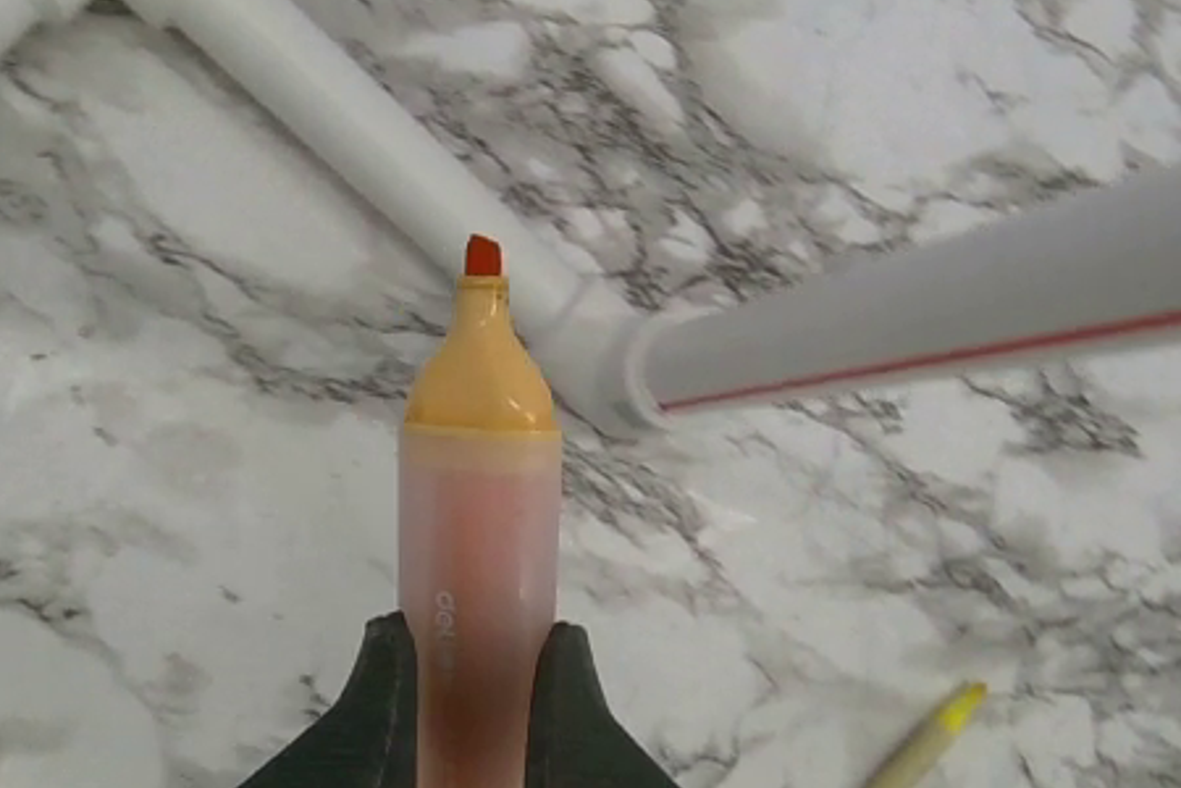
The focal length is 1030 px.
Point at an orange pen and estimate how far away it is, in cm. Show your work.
Location: (481, 432)
Opposite edges: (400, 596), (555, 596)
Apparent size = 555 − 400 = 155 px
Actual size ≈ 2.2 cm
Distance = focal length × actual size / apparent size = 1030 × 2.2 / 155 = 14.6 cm
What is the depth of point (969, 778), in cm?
38.5
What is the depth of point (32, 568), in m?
0.268
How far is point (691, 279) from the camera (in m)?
0.337
